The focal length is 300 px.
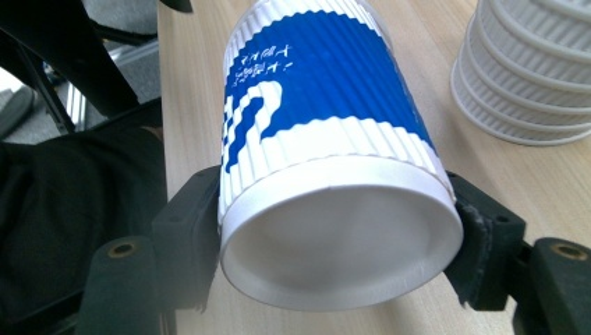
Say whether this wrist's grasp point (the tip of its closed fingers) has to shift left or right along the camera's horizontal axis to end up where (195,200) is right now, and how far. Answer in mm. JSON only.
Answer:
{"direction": "left", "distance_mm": 31}

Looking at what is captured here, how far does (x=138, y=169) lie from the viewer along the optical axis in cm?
28.2

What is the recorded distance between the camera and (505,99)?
0.454 ft

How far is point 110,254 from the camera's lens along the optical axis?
6.1cm

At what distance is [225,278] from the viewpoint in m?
0.162

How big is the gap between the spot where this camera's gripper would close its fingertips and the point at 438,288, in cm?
8.0

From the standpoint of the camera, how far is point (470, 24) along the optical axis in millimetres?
148

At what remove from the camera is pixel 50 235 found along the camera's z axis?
0.722 feet

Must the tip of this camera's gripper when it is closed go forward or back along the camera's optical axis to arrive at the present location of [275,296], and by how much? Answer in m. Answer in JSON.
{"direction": "back", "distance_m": 0.031}

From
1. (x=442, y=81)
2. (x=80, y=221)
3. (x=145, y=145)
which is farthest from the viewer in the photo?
(x=145, y=145)

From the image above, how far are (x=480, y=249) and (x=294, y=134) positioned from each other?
49mm

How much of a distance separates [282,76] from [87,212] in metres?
0.234

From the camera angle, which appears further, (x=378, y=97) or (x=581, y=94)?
(x=581, y=94)

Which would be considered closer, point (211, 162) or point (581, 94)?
point (581, 94)

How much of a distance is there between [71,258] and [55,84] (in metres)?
1.387

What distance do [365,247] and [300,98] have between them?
0.125 ft

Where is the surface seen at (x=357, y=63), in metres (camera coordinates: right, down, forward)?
(0.015, -0.025, 0.072)

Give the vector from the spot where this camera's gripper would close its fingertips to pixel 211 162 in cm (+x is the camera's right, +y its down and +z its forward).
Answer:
(-6.2, -0.9, 7.9)

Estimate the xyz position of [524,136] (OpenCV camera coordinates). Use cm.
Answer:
(11.5, -1.5, 15.0)

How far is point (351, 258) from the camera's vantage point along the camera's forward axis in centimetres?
7.5

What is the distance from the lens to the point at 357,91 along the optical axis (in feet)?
0.217

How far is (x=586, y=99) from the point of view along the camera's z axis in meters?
0.120

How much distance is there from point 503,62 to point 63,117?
138.5cm

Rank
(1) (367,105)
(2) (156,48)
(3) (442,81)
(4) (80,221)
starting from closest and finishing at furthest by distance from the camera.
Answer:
(1) (367,105), (3) (442,81), (4) (80,221), (2) (156,48)

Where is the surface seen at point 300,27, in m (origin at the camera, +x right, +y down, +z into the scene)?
(0.001, -0.037, 0.079)

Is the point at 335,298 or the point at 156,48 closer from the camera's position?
the point at 335,298

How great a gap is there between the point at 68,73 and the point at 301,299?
464mm
